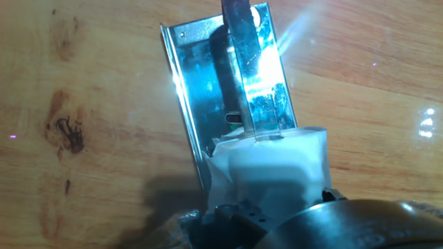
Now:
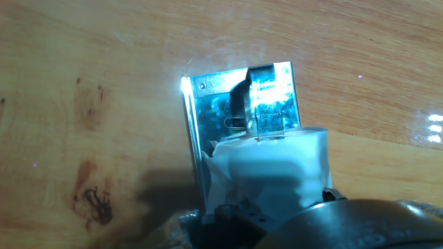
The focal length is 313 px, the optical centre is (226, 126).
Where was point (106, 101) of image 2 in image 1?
[80, 33]
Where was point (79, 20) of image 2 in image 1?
out of view
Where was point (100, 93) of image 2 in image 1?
[74, 24]
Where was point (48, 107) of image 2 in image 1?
[24, 37]
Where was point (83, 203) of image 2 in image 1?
[55, 132]
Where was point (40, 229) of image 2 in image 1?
[12, 155]
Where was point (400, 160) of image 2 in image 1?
[370, 103]
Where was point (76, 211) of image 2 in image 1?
[48, 139]
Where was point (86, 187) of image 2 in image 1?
[58, 116]
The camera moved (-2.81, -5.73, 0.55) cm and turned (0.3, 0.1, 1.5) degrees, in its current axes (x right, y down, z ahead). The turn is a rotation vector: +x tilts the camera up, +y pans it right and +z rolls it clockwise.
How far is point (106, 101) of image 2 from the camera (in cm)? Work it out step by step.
Same point in image 1: (80, 33)
Lens distortion: small
Corrected for the turn = (80, 33) rotated by (-0.3, -0.1, -1.5) degrees = (77, 39)
Parallax in y = 39 - 101 = -62 px
Pixels from centre = 39 - 126 = -87 px
Depth = (focal length * move down - pixels from centre * move ahead) / parallax = (313 * (-5.73) - (-87) * 0.55) / (-62) = (-1793.49 - (-47.85)) / (-62) = -1745.64 / (-62) = 28.2 cm
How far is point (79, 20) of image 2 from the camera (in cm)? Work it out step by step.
Same point in image 1: out of view, so can't triangulate
Depth by eye ~ 28.0 cm
